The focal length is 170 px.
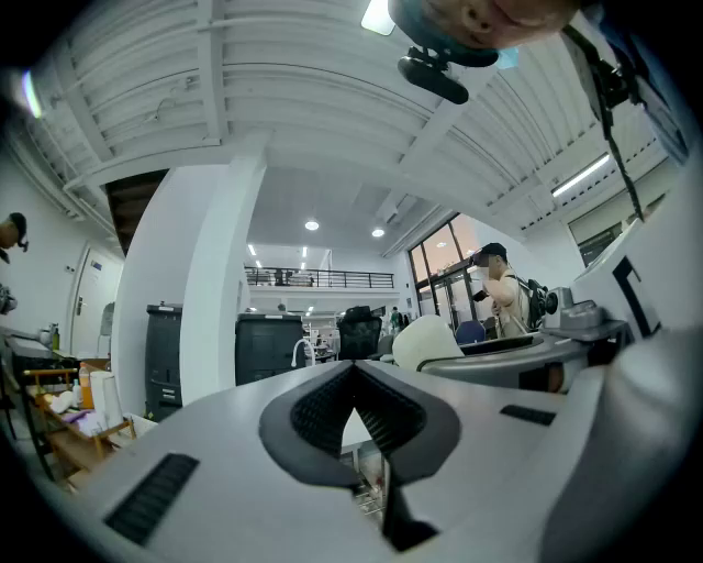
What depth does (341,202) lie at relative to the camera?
5083mm

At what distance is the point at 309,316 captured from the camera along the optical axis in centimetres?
649.6

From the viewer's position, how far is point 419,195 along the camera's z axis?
178.2 cm

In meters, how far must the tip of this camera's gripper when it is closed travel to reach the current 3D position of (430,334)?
0.05

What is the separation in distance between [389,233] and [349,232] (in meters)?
1.68

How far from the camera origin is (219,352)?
1.989ft

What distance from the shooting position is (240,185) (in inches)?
34.37

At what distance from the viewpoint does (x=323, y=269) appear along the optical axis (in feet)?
22.54

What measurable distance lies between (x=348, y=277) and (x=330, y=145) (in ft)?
19.22

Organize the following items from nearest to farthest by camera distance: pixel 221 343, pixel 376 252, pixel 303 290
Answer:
pixel 221 343
pixel 303 290
pixel 376 252

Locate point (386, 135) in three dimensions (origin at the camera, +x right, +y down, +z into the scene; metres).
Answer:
(0.329, -1.401, 1.275)

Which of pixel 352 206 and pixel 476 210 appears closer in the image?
pixel 476 210

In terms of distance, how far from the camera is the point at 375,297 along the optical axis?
7111 millimetres

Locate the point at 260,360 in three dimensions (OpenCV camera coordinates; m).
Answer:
(-0.659, 0.574, 1.045)

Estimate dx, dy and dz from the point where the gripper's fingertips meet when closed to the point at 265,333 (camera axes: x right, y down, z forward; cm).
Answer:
(-65.6, 34.1, 101.6)

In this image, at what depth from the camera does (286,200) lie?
4.72m

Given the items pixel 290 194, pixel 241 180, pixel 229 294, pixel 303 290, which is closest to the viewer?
pixel 229 294

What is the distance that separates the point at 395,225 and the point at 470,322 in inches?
197.84

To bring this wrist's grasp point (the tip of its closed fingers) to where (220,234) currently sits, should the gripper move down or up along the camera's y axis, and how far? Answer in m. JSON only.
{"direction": "up", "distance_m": 0.307}

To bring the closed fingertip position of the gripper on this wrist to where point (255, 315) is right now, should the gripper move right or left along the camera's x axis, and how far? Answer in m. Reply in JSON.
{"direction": "left", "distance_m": 0.709}

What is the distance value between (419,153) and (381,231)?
16.982 feet

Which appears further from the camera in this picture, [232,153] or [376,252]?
[376,252]

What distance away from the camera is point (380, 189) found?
4.75 m

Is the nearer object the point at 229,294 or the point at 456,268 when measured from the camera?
the point at 229,294

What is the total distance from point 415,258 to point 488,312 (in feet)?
12.30

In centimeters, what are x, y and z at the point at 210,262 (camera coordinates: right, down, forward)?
(-72.5, -9.7, 69.3)

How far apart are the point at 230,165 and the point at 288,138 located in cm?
58.7
